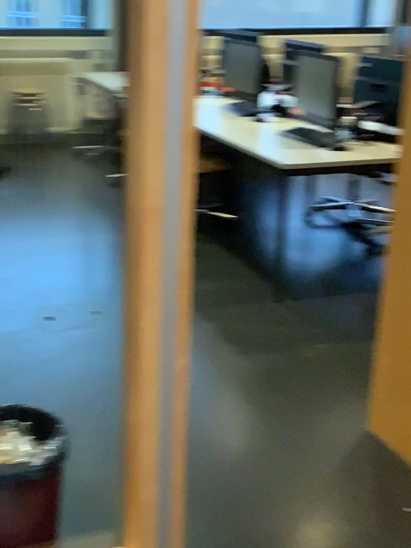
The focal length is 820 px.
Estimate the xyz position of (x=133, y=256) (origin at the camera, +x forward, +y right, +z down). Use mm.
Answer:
(1904, -166, -41)

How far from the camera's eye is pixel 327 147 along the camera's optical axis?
4.43 meters

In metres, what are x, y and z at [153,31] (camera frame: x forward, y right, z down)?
(1.70, -0.11, -0.51)

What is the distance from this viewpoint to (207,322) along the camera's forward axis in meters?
3.97

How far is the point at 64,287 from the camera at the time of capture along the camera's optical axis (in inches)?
167

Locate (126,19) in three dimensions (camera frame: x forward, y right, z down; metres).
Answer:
(1.72, -0.17, -0.54)

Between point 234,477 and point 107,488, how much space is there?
484 millimetres

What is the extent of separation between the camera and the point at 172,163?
5.96ft

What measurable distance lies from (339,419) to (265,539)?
2.63 ft

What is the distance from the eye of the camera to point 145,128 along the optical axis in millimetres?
1777

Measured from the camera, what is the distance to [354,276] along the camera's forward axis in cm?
472

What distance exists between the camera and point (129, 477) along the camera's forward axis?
2.08m

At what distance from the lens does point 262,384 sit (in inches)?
134

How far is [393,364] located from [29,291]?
80.4 inches

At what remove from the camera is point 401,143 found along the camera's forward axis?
273cm
